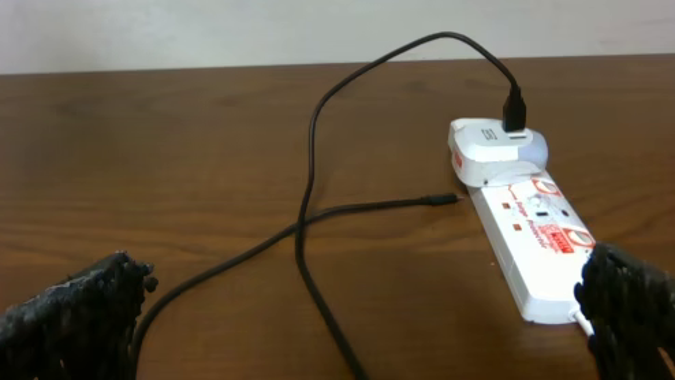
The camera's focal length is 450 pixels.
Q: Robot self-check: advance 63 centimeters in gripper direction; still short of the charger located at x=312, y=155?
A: No.
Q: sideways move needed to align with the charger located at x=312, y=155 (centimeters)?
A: Just about 4 centimeters to the left.
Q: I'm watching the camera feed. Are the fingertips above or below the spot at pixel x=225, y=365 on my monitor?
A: The fingertips appear above the spot at pixel x=225, y=365 in the 2D image.
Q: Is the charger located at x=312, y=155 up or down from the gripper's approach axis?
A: Shift down.
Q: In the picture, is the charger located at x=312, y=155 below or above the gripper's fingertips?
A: In the picture, the charger located at x=312, y=155 is above the gripper's fingertips.
